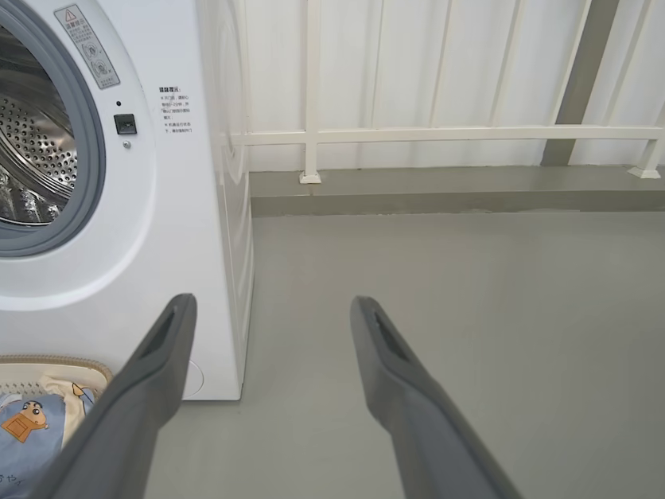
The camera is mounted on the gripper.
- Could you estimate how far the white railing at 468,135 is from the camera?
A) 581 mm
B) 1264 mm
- B
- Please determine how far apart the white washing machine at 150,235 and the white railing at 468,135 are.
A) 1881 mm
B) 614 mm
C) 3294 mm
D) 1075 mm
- D
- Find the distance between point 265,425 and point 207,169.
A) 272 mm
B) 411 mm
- B
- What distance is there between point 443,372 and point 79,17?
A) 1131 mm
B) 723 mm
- B
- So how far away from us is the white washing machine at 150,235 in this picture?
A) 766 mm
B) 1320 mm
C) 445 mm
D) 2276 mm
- C
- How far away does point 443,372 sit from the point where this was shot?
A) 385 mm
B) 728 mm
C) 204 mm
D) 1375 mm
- B
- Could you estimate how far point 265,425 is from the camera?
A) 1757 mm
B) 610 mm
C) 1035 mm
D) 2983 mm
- B
